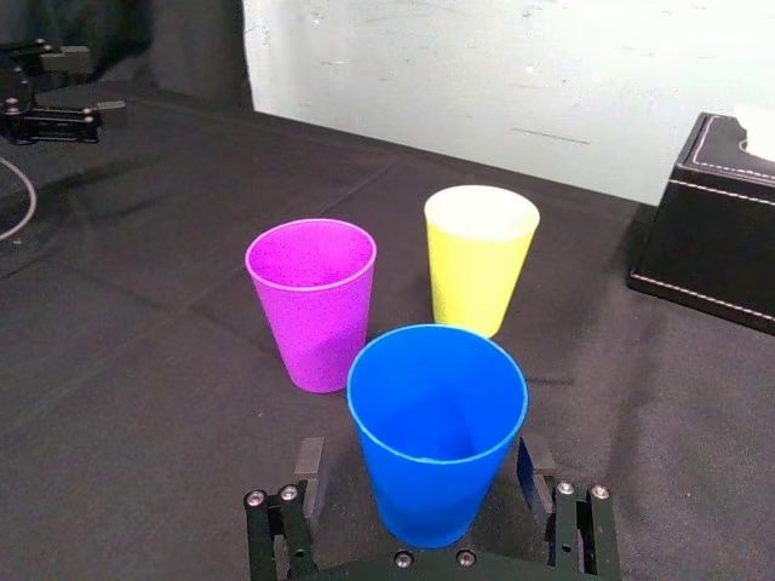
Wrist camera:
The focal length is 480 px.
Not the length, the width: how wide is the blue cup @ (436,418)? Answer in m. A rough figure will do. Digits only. 0.06
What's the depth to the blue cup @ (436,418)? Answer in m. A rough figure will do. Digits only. 0.22
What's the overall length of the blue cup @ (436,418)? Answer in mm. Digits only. 85
